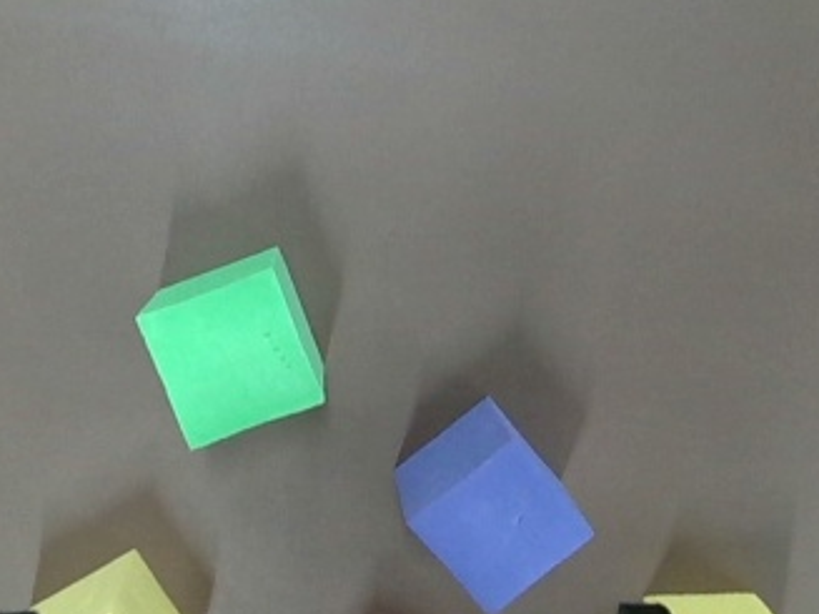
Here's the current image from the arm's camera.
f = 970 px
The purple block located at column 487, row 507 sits 41.8 centimeters from the camera.
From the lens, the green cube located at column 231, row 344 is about 39.6 centimeters away.
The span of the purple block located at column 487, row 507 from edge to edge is 6.0 centimeters.
